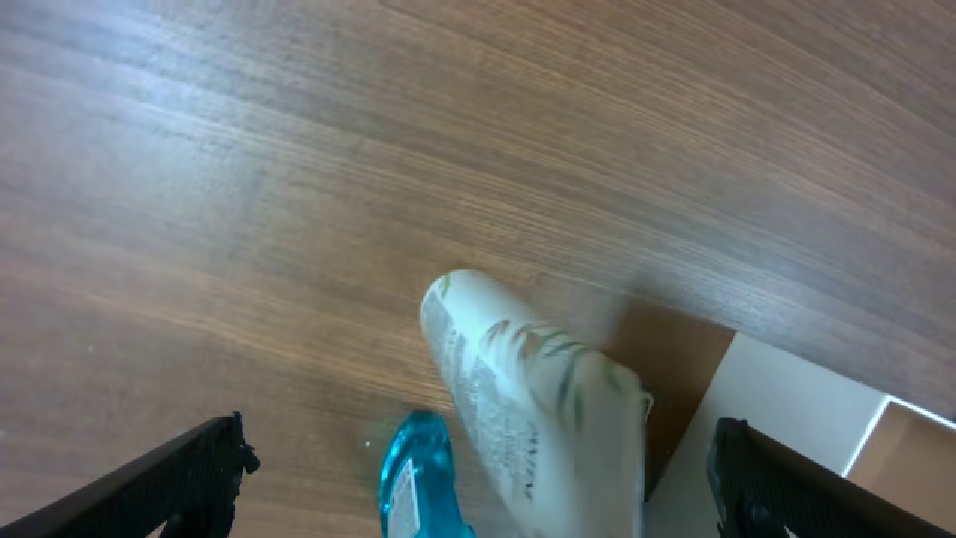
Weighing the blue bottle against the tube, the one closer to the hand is the tube.
